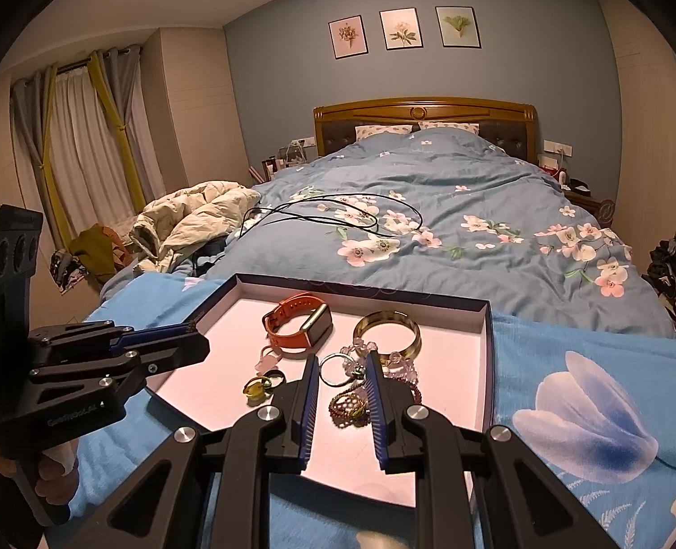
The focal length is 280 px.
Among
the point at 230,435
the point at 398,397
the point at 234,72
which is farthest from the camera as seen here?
the point at 234,72

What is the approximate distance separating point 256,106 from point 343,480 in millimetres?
3017

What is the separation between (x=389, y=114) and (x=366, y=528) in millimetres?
2301

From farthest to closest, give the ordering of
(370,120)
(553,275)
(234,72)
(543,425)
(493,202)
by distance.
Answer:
(234,72), (370,120), (493,202), (553,275), (543,425)

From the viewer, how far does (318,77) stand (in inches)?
77.93

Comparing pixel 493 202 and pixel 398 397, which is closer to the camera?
pixel 398 397

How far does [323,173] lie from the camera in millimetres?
1048

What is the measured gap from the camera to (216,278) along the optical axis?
1.760 ft

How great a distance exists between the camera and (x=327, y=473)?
0.487 ft

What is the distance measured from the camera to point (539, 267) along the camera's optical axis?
0.474 m

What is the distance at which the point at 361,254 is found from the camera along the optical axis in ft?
1.827

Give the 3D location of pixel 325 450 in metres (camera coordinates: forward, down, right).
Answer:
(0.164, 0.123, -0.009)

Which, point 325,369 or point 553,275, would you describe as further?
point 553,275

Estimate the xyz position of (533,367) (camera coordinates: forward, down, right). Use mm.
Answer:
(186, 78, 171)

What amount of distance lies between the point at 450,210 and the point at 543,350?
27.04 inches

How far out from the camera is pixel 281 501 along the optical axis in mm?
132

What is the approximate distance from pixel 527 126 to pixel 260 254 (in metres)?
2.066

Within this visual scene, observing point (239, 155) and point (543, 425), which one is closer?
point (543, 425)

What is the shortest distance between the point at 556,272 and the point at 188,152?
268.9cm

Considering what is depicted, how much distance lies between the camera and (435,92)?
170.0cm

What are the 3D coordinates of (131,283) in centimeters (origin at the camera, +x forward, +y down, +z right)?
(45.5, 0.9, -43.0)

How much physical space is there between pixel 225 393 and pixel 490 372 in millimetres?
222

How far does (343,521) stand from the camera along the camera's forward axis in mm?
118
